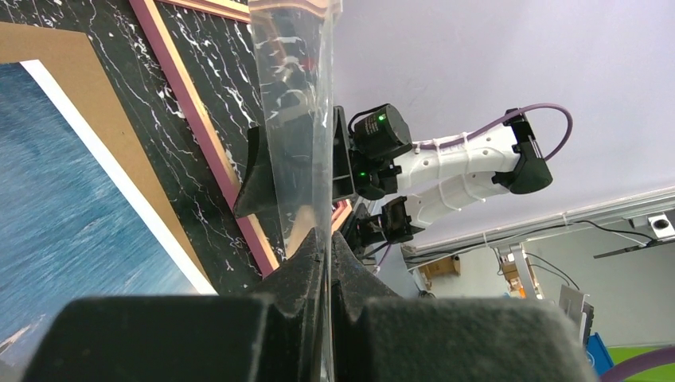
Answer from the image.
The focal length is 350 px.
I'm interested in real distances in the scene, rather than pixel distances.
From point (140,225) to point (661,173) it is 44.3 in.
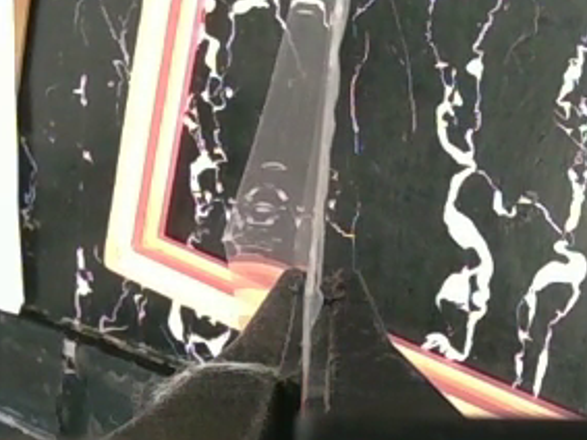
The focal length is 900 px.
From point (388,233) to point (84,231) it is 7.1 in.
